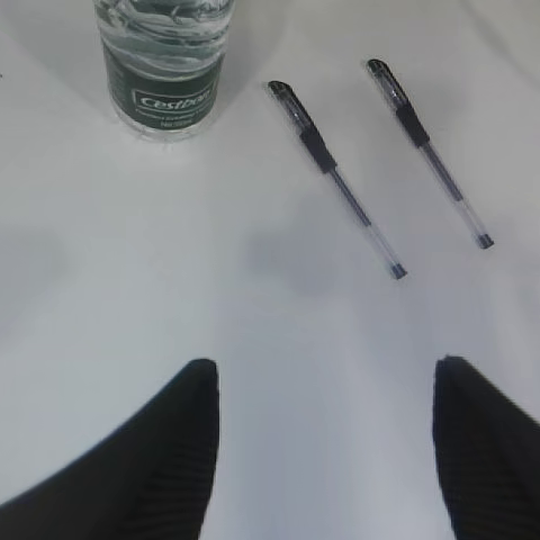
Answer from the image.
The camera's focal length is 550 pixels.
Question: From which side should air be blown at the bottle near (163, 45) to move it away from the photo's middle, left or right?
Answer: Right

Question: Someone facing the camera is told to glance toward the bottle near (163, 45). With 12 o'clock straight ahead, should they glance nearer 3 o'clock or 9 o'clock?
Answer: 3 o'clock

